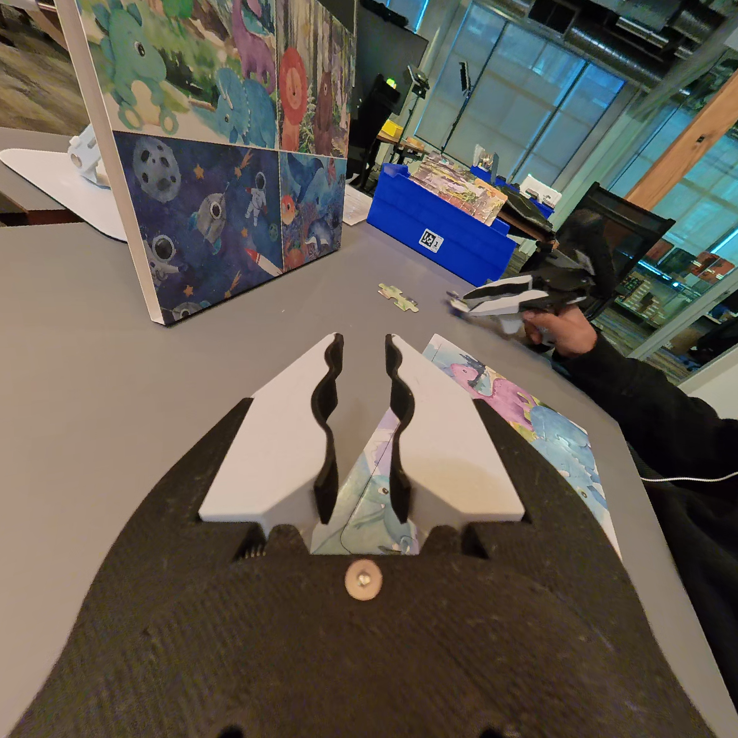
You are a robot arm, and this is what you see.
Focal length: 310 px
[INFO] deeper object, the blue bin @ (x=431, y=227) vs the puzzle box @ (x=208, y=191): the blue bin
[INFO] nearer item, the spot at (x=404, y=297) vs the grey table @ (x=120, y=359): the grey table @ (x=120, y=359)
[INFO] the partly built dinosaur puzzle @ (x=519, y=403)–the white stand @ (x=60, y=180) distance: 506 mm
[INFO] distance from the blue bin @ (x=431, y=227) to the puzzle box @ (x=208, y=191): 457 mm
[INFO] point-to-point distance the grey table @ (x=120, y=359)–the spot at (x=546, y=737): 232 mm
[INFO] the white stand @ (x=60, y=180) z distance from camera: 285 mm
